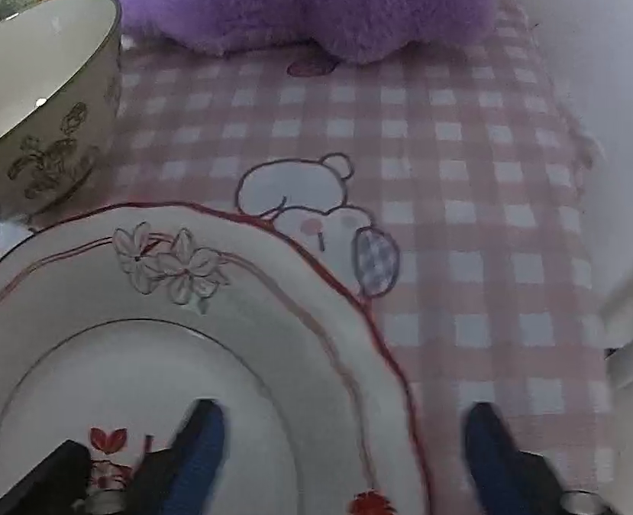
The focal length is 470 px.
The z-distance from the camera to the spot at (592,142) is 354 mm.
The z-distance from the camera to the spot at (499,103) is 210 mm.
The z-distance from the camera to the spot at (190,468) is 89 mm.
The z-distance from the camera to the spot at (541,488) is 75 mm.
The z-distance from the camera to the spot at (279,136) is 207 mm.
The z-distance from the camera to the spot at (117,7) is 160 mm.
